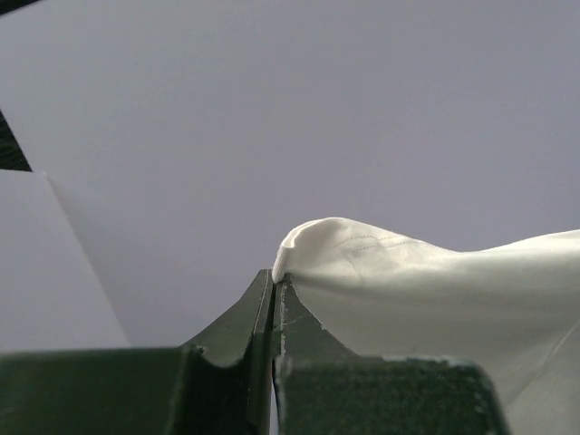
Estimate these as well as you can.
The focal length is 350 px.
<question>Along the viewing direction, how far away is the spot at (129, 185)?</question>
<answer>0.545 m</answer>
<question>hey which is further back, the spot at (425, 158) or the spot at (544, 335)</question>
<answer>the spot at (425, 158)</answer>
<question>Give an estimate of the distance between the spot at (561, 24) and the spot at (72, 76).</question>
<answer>0.641 m</answer>
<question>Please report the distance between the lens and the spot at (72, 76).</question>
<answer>0.522 m</answer>
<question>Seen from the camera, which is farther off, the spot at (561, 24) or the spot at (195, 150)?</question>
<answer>the spot at (195, 150)</answer>
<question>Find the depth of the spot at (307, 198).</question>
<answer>0.485 m</answer>
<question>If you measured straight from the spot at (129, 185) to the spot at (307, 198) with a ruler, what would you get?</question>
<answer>0.282 m</answer>
